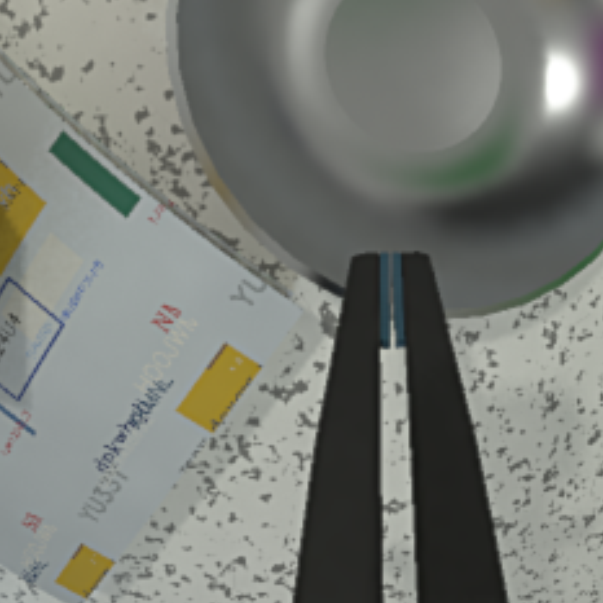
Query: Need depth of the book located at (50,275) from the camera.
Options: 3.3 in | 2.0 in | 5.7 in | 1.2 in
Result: 5.7 in
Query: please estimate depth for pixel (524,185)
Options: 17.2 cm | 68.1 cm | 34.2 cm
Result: 17.2 cm
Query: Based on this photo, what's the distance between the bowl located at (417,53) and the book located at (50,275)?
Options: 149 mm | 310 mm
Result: 149 mm
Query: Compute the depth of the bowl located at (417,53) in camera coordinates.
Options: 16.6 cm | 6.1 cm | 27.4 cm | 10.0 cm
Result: 16.6 cm
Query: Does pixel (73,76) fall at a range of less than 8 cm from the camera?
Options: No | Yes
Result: No
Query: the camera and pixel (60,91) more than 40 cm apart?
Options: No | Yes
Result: No
